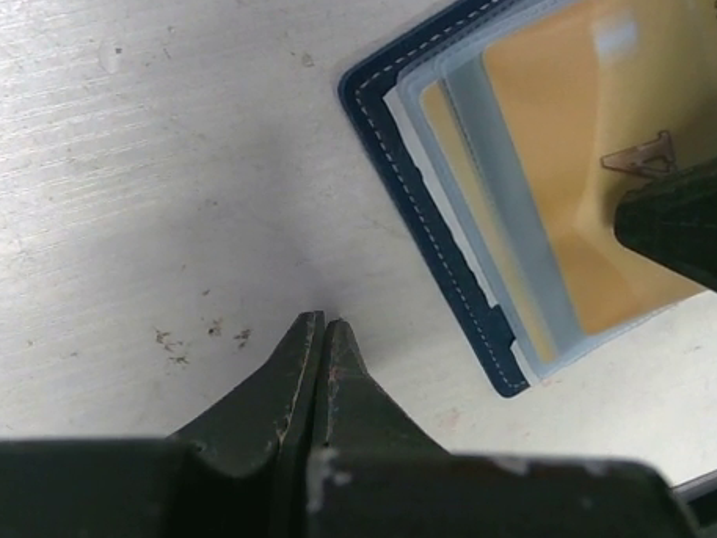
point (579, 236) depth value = 149 mm
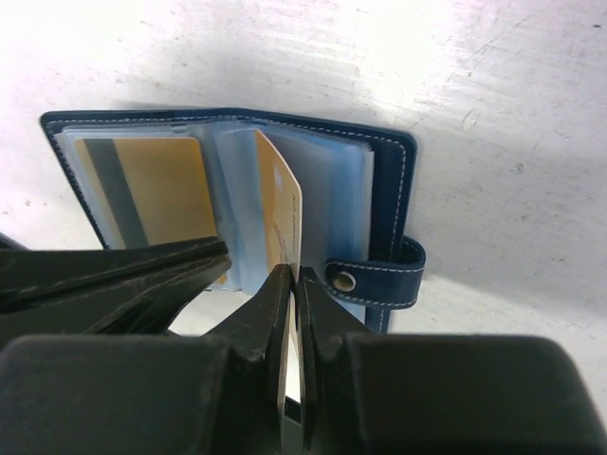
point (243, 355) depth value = 40 mm
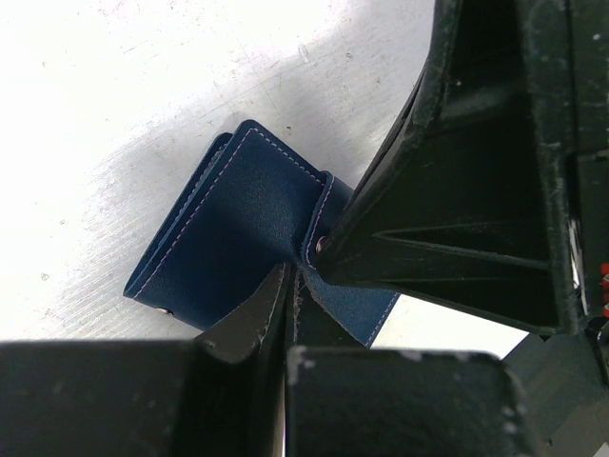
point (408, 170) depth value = 90 mm
